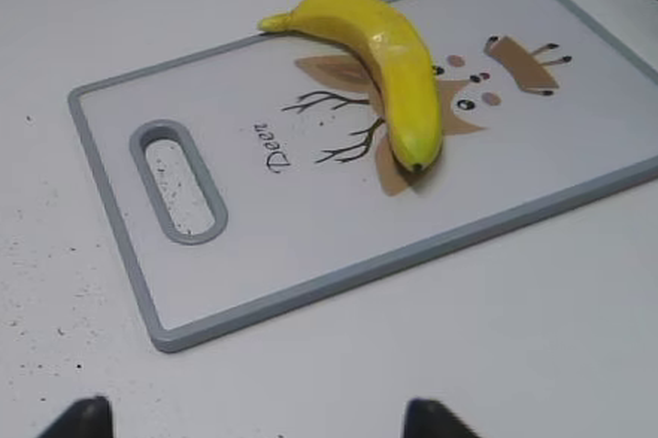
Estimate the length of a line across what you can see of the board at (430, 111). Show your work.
True size: about 35.5 cm
Edges: (110, 226), (622, 43)
Apparent size = sqrt((622 - 110)^2 + (226 - 43)^2) = 544 px
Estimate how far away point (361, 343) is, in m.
0.376
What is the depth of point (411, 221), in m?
0.412
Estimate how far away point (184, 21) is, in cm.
54.5
